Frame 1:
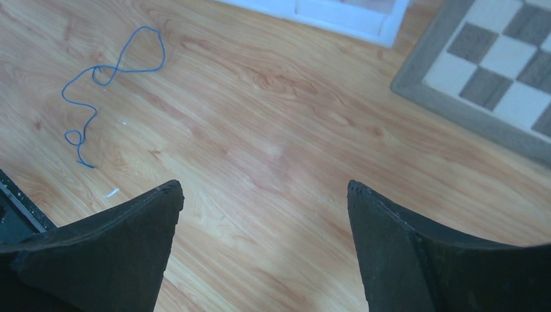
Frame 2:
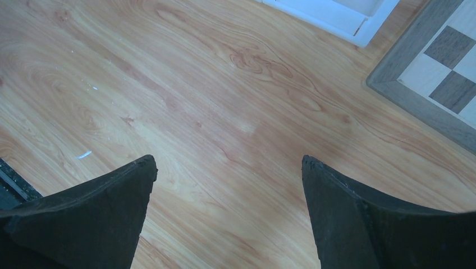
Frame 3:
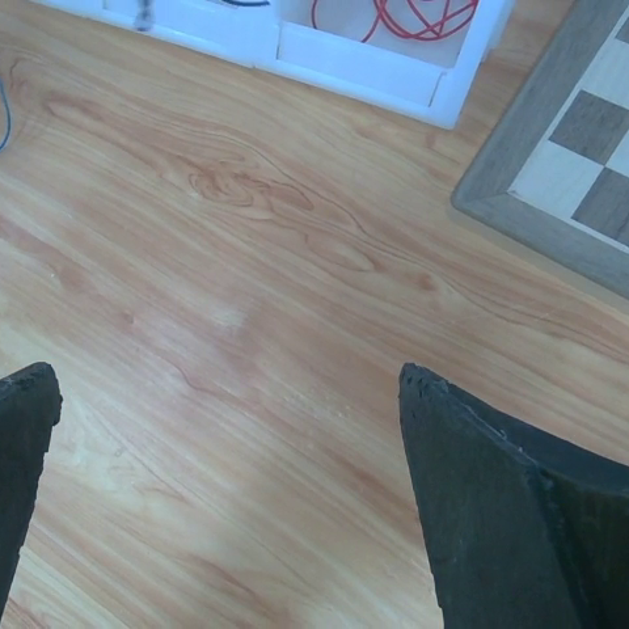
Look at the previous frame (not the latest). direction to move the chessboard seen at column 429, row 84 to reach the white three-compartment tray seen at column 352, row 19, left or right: left
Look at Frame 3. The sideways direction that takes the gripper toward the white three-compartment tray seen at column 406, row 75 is right.
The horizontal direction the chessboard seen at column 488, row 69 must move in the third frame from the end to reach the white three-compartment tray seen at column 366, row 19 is left.
